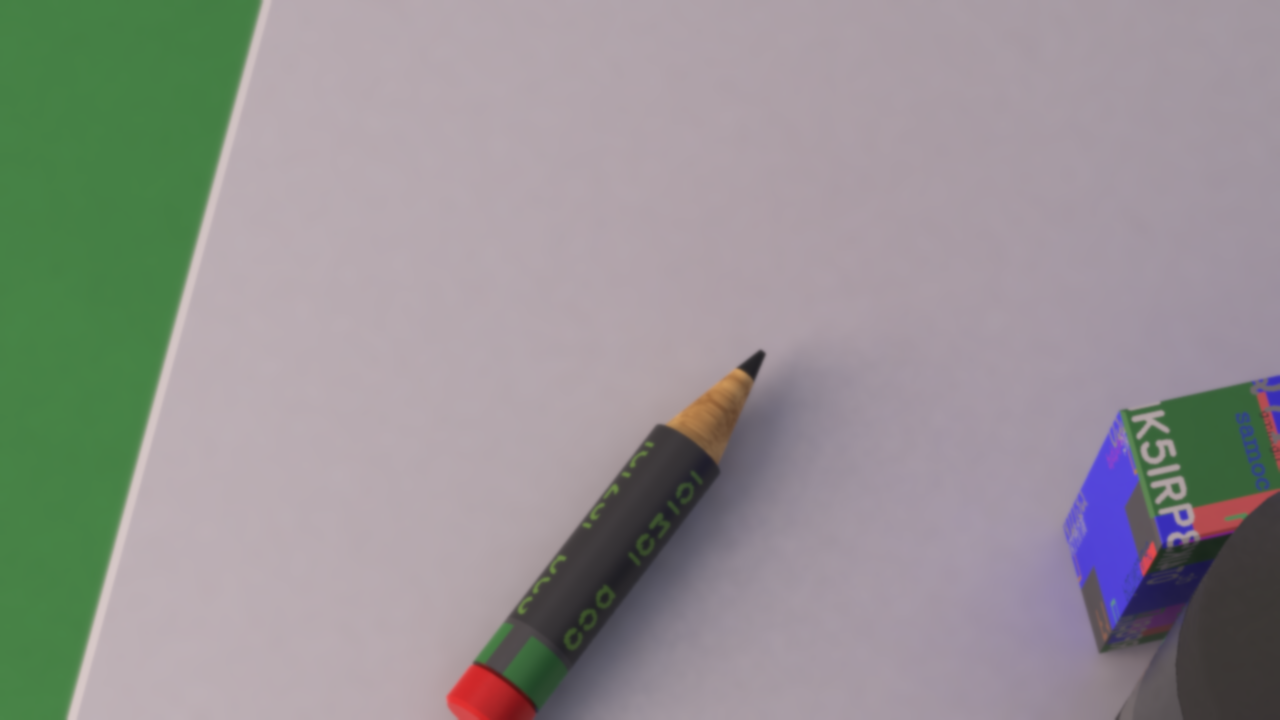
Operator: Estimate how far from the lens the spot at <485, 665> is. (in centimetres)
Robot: Approximately 82.5 centimetres
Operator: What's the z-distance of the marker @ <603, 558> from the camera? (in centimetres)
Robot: Approximately 83.0 centimetres
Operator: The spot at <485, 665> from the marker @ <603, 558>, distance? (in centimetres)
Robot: Approximately 3.0 centimetres
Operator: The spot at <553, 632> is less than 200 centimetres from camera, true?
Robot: Yes
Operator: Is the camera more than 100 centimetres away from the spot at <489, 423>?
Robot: No
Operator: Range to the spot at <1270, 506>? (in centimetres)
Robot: Approximately 70.5 centimetres
